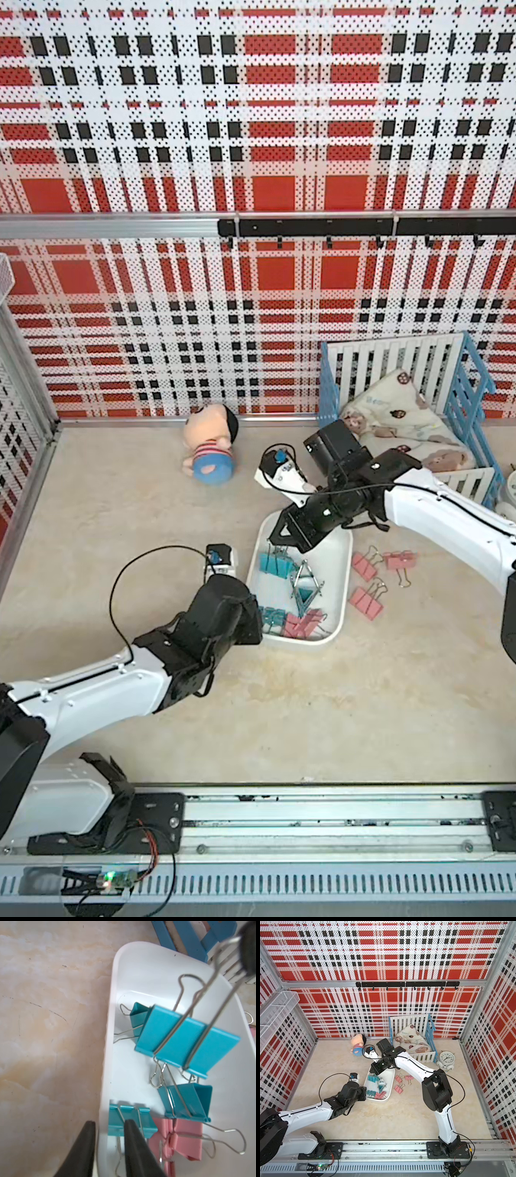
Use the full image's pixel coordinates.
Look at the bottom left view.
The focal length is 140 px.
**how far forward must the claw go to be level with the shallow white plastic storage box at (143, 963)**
14.7 cm

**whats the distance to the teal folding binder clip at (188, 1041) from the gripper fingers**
7.3 cm

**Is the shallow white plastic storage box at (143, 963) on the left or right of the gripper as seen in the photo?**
right

